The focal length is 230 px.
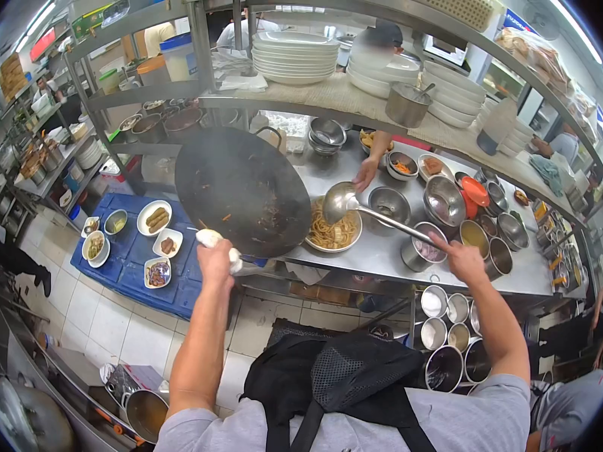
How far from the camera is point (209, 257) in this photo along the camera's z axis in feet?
1.340

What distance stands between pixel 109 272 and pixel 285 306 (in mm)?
1154

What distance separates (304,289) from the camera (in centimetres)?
112.0

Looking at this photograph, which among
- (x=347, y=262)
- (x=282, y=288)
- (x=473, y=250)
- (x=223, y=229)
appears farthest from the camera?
(x=282, y=288)

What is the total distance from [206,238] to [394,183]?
0.861 metres

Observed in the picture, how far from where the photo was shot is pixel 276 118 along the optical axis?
118.0cm

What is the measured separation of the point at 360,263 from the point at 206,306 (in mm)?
574

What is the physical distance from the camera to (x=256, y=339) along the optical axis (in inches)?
53.57

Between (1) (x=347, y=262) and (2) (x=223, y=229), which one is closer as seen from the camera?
(2) (x=223, y=229)

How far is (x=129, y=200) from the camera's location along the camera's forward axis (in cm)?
126.9

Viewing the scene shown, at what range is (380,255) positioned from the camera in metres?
0.795

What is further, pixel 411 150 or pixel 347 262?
pixel 411 150

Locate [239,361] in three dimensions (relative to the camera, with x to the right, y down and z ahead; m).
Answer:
(-0.401, 0.888, 1.288)

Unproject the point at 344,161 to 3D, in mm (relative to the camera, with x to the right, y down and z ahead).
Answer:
(203, -304, 1043)

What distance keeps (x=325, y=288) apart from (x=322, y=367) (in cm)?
82.9

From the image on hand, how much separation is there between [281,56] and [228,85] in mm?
180

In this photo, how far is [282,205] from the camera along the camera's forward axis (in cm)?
76.1

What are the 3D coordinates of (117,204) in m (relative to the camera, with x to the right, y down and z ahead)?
(-1.279, -0.160, 1.235)

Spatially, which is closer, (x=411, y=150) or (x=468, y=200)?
(x=468, y=200)

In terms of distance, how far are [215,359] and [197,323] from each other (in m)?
0.076

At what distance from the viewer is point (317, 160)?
1.056m

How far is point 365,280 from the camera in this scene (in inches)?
41.66

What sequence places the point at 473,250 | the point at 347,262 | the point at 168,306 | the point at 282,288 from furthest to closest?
the point at 282,288 > the point at 168,306 > the point at 347,262 > the point at 473,250
